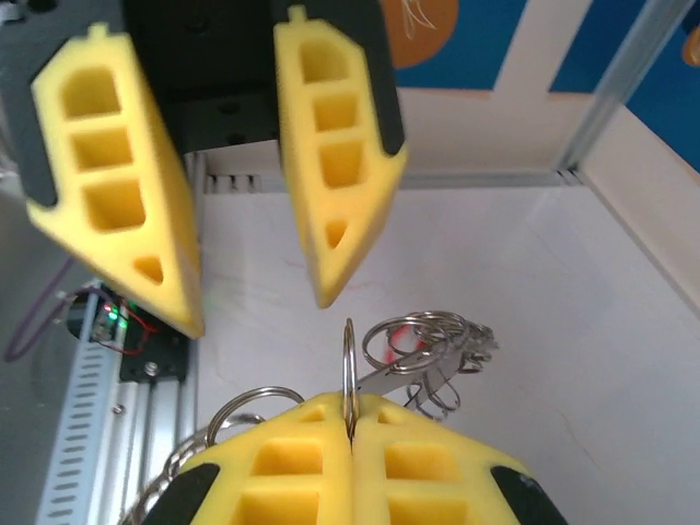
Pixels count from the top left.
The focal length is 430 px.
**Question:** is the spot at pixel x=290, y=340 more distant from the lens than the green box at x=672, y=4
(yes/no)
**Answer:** The camera can't see the green box from here.

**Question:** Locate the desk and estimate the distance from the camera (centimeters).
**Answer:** x=547, y=296, 61.7 cm

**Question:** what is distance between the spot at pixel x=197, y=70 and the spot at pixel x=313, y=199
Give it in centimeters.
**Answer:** My estimate is 6.3 cm.

